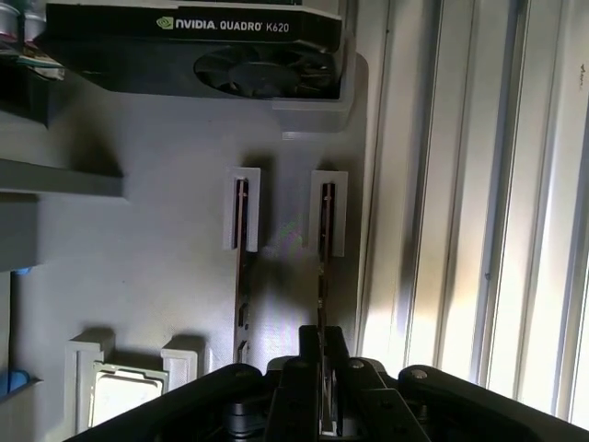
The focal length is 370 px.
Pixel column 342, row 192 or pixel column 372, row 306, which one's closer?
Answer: pixel column 342, row 192
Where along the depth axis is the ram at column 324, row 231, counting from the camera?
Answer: approximately 6.1 inches
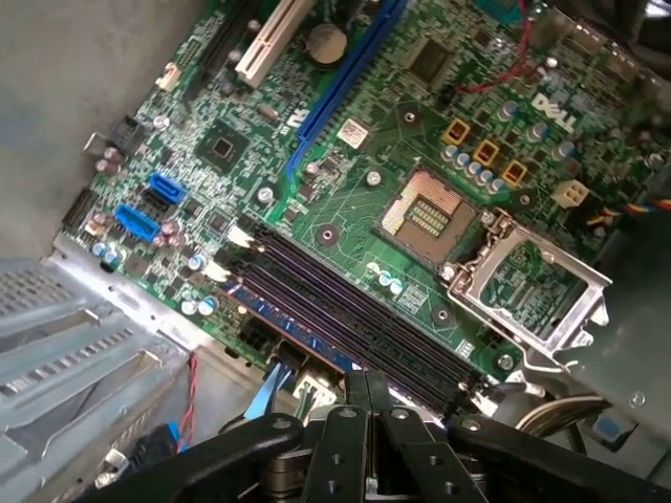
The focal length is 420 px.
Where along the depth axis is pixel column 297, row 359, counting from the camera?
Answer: approximately 8.1 inches
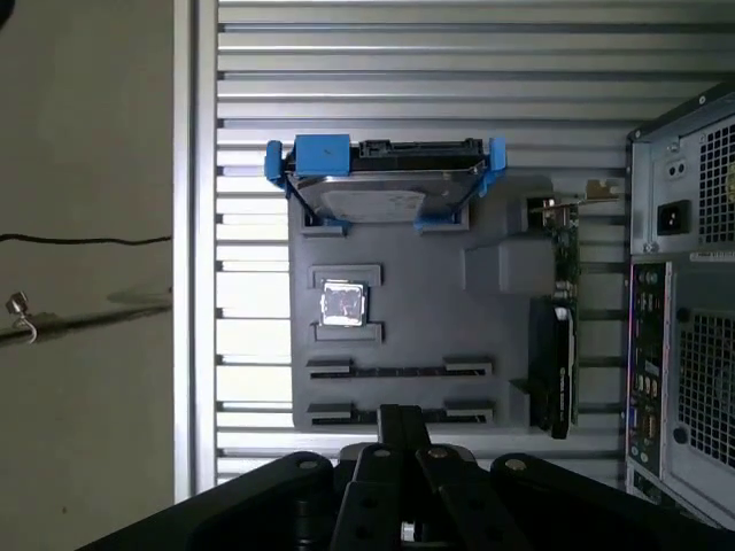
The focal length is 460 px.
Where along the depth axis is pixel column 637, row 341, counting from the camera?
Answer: approximately 13.9 inches
